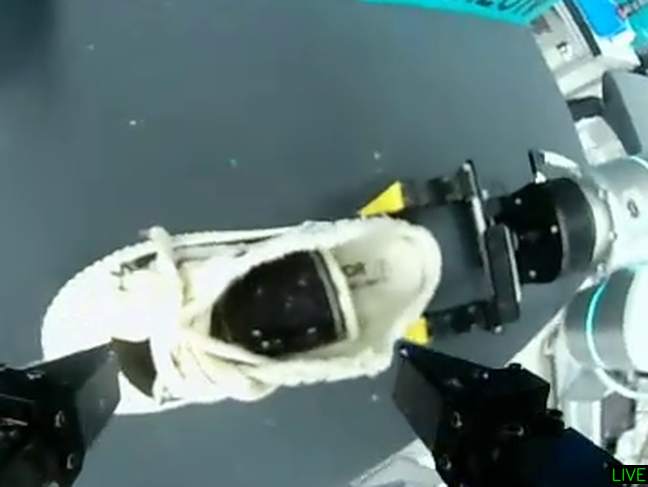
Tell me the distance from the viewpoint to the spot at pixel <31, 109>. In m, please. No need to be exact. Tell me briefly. Looks like 0.20 meters.
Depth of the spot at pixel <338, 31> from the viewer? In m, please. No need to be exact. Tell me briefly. Approximately 0.34 meters.
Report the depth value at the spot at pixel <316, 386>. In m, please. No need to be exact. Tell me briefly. The depth is 0.28 meters.
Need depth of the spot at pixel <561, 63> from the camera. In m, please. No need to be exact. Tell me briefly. 1.03 meters or so.
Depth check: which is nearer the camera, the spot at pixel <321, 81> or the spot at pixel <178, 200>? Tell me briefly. Should be the spot at pixel <178, 200>.
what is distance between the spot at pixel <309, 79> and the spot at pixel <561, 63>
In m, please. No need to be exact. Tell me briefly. I get 1.20 meters.
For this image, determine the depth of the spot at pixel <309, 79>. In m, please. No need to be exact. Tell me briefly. Approximately 0.31 meters.
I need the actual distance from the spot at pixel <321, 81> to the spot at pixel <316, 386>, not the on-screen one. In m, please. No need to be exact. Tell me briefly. The distance is about 0.25 meters.
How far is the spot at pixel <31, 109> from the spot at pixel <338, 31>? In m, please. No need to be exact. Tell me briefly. 0.29 meters or so.
